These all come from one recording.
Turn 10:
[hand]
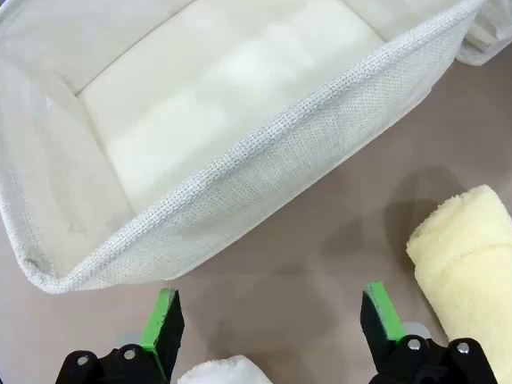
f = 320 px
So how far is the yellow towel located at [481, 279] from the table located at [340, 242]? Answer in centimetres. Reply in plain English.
approx 10.7cm
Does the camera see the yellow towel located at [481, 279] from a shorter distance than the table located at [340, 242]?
yes
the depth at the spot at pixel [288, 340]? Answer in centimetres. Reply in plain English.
The spot at pixel [288, 340] sits about 22.7cm away.
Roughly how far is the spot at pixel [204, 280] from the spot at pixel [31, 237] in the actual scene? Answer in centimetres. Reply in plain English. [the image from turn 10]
Around 13.9cm, point to point.
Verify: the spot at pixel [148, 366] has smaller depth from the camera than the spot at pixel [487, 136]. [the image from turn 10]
yes
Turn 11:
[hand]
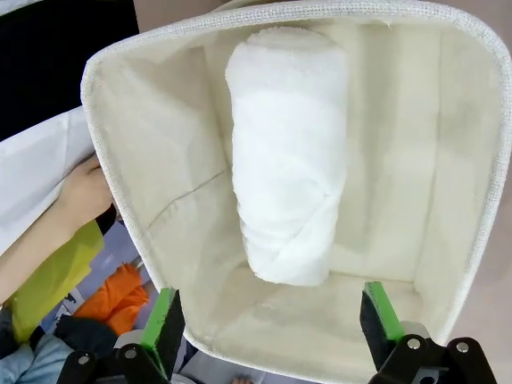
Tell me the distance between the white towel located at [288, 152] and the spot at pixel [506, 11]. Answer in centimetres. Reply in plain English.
About 20.3cm.
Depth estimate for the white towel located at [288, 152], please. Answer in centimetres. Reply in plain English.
Roughly 21.4cm from the viewpoint.
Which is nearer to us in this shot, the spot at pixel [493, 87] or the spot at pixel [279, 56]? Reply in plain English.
The closer one is the spot at pixel [493, 87].
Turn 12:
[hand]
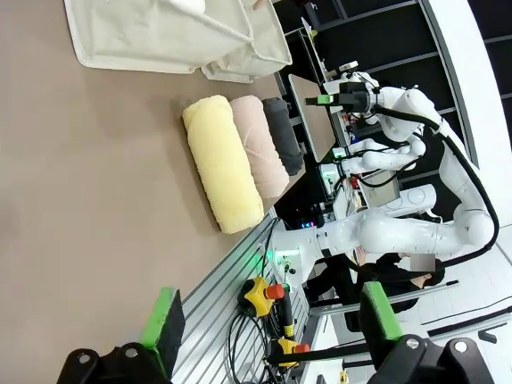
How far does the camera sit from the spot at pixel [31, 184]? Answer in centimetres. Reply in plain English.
Maybe 24.4cm.
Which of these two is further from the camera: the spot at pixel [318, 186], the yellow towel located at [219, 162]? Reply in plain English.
The spot at pixel [318, 186], I'd say.
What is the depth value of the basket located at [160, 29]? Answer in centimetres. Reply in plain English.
Around 32.9cm.
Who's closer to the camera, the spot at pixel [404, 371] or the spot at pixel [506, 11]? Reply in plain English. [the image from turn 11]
I'd say the spot at pixel [404, 371].
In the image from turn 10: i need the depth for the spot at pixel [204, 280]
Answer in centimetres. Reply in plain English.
It's 24.4cm away.
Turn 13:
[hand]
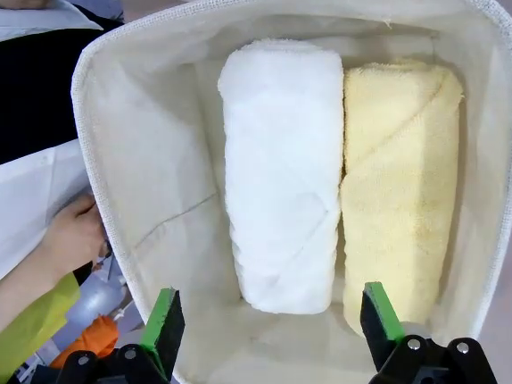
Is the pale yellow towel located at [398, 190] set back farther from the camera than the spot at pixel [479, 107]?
yes
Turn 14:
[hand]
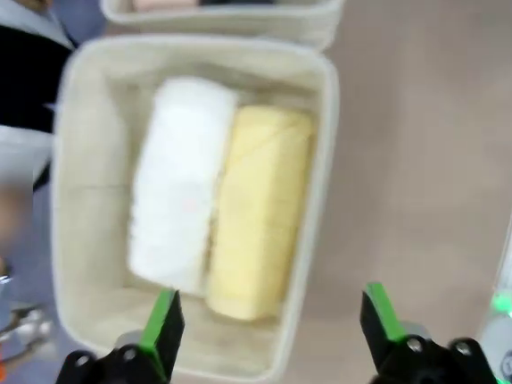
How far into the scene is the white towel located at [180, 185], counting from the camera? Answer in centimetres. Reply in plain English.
Maybe 30.3cm.
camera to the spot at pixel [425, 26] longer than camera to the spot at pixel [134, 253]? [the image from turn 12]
yes
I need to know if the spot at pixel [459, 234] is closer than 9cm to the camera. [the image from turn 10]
no
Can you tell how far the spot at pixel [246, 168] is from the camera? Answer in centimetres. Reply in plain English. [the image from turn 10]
It's 11.9cm away.
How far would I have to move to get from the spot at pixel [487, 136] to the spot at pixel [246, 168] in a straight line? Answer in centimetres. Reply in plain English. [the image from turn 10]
I get 22.9cm.
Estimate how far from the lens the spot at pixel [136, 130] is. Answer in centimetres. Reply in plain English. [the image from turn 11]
Somewhere near 20.7cm.
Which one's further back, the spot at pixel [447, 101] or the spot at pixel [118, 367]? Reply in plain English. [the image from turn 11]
The spot at pixel [447, 101] sits farther back.
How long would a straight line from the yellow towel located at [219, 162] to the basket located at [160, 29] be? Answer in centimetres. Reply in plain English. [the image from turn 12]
Just about 21.5cm.
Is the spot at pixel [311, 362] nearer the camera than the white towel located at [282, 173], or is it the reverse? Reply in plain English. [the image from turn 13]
The white towel located at [282, 173], I think.
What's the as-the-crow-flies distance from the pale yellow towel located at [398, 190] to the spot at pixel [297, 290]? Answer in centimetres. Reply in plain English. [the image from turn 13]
approx 11.2cm
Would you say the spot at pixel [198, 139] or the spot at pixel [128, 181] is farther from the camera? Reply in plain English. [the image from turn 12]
The spot at pixel [198, 139] is farther.
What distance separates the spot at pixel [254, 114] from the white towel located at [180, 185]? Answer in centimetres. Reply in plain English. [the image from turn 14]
Best guess: 9.7cm.
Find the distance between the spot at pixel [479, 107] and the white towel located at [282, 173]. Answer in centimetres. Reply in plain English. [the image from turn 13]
About 12.8cm.
